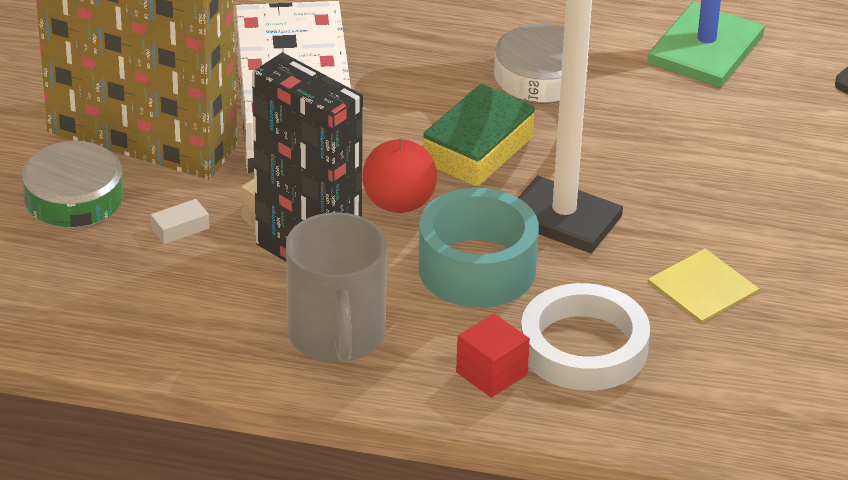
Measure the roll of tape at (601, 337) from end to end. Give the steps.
Physical size ≈ 9.8 cm
Endpoints: (527, 337), (649, 337)
Apparent size = 649 − 527 = 122 px
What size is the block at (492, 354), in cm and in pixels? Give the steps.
Physical size ≈ 6.1 cm
Endpoints: (462, 333), (522, 376)
Apparent size = √((522 − 462)² + (376 − 333)²) = 74 px
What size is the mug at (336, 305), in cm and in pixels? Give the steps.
Physical size ≈ 12.0 cm
Endpoints: (336, 213), (336, 361)
Apparent size = 361 − 213 = 148 px
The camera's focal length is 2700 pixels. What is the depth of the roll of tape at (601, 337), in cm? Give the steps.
Depth = focal length × physical size / apparent size = 2700 × 9.8 / 122 = 216.9 cm
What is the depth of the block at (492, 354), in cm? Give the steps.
Depth = focal length × physical size / apparent size = 2700 × 6.1 / 74 = 222.6 cm
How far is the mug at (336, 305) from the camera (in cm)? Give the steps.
Depth = focal length × physical size / apparent size = 2700 × 12.0 / 148 = 218.9 cm
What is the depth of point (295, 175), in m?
2.201
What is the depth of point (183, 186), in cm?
234.6
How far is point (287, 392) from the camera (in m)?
2.148
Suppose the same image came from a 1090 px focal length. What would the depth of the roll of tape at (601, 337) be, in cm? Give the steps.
Depth = focal length × physical size / apparent size = 1090 × 9.8 / 122 = 87.6 cm
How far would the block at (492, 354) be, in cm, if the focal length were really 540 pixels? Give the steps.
Depth = focal length × physical size / apparent size = 540 × 6.1 / 74 = 44.5 cm
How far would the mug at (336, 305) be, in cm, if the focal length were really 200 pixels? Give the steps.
Depth = focal length × physical size / apparent size = 200 × 12.0 / 148 = 16.2 cm
